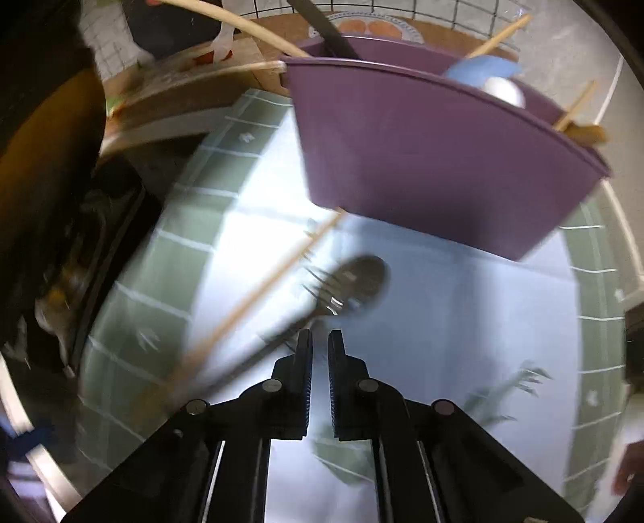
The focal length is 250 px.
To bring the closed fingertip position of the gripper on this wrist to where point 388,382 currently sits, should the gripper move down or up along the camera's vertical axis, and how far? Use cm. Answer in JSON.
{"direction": "down", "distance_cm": 2.3}

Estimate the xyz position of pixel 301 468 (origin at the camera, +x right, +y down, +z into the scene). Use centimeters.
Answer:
(-1.1, 10.6, 10.3)

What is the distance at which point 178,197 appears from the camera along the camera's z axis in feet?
0.551

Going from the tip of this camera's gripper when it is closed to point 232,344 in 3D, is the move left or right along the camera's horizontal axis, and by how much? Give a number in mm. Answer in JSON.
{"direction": "left", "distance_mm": 53}

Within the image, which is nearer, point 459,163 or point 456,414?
point 456,414

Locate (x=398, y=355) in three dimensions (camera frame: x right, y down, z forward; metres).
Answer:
(0.043, 0.046, 0.128)

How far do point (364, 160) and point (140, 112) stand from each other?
41.4cm

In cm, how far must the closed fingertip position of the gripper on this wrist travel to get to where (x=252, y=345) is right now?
4.1

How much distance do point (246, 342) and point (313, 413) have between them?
0.055 m

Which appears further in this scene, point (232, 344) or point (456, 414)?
point (232, 344)

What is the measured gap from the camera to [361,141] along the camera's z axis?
0.361 feet

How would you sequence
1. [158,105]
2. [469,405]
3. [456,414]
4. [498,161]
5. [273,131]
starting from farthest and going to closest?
1. [158,105]
2. [273,131]
3. [469,405]
4. [498,161]
5. [456,414]

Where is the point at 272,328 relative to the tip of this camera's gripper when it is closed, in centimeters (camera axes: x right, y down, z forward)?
(-2.9, -0.5, 0.8)

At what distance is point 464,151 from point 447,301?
0.088 metres

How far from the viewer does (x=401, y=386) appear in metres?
0.120

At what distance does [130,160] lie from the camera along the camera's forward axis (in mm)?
231

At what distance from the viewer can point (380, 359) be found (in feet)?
0.419

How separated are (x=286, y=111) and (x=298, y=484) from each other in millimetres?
320

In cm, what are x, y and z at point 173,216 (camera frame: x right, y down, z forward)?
(-11.1, -4.3, 16.0)

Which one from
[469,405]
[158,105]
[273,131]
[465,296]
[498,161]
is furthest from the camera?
[158,105]

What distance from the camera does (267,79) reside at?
8.71 inches

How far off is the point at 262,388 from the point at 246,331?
2.51 inches

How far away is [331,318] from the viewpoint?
0.139 meters

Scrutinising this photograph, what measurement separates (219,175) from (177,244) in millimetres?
70

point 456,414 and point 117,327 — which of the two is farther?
point 117,327

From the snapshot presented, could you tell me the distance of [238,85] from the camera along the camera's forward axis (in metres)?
0.230

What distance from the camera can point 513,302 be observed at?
13.3 centimetres
